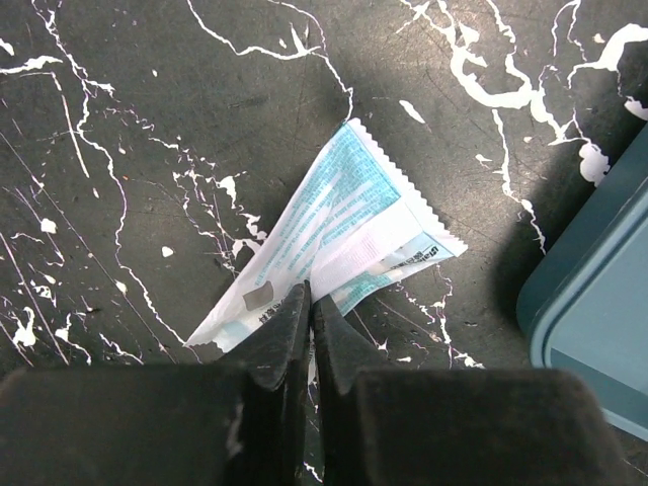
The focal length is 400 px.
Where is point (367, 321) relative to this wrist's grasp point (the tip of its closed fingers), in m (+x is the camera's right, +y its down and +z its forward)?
(0.021, 0.010, 0.004)

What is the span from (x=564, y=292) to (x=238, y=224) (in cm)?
10.7

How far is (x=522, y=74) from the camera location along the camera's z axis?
4.71 inches

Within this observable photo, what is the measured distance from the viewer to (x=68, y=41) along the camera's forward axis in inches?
5.13

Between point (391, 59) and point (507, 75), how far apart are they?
0.118ft

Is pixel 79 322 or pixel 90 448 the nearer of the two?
pixel 90 448

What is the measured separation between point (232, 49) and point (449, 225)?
0.302ft

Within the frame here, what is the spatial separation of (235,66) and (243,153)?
0.091ft

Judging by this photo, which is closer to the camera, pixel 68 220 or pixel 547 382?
pixel 547 382

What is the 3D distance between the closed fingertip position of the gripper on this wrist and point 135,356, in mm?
85

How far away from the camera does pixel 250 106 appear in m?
0.131

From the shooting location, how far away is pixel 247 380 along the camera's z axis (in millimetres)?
39

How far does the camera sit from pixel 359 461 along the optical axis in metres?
0.033

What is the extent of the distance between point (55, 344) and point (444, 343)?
16.6 centimetres

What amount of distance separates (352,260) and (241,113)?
2.45 inches

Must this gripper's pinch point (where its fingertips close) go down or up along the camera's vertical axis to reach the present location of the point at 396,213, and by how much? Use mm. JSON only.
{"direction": "up", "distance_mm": 30}

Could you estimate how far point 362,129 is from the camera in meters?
0.129

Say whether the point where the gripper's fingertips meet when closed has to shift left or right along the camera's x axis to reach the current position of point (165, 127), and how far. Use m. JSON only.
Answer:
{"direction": "left", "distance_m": 0.050}

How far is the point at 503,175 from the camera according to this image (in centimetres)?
13.0

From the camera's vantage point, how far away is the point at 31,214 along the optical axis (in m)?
0.153

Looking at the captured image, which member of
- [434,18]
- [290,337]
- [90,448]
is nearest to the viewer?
[90,448]

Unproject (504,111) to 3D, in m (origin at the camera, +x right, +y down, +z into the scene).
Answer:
(0.059, -0.042, 0.124)

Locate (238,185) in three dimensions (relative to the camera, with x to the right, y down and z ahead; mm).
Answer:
(-28, -21, 141)

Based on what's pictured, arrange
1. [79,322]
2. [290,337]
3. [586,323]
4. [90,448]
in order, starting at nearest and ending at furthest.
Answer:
[90,448], [290,337], [586,323], [79,322]

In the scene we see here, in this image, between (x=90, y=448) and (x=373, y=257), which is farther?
(x=373, y=257)

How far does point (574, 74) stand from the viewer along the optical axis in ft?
0.388

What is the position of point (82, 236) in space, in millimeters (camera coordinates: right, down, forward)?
(-92, -4, 154)
